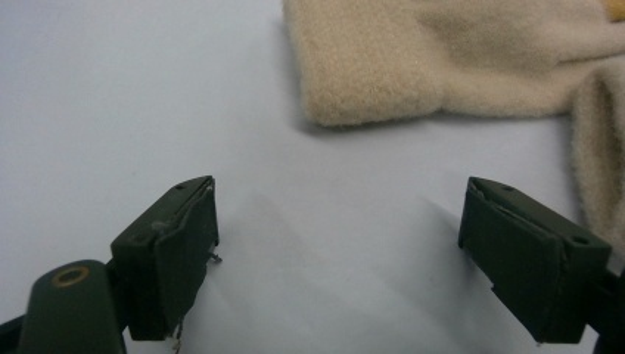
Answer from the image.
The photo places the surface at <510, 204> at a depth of 7.2 centimeters.
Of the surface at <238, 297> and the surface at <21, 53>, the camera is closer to the surface at <238, 297>.
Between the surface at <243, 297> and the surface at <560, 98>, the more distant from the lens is the surface at <560, 98>.
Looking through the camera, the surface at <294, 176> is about 11.5 centimeters away.
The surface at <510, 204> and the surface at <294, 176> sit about 6.7 centimeters from each other.
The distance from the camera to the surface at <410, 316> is 9.3 centimeters.
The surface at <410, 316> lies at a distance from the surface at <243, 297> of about 4.9 centimeters.
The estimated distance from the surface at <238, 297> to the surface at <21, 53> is 15.4 centimeters.
